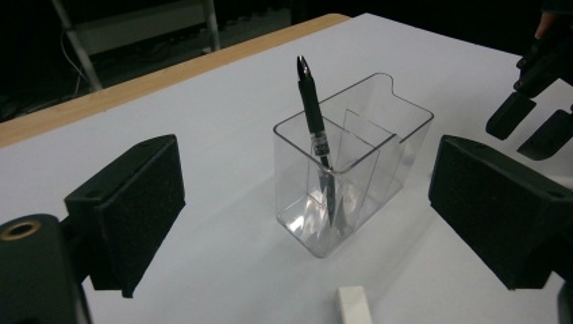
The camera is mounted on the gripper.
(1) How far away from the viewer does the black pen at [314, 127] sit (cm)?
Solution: 18 cm.
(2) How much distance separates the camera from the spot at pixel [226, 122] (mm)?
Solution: 372 mm.
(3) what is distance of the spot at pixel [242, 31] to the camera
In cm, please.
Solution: 229 cm.
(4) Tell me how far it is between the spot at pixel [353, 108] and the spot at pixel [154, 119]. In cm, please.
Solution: 26 cm.
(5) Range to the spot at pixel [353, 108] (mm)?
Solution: 256 mm.
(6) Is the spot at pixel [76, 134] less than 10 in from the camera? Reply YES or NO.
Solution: NO.
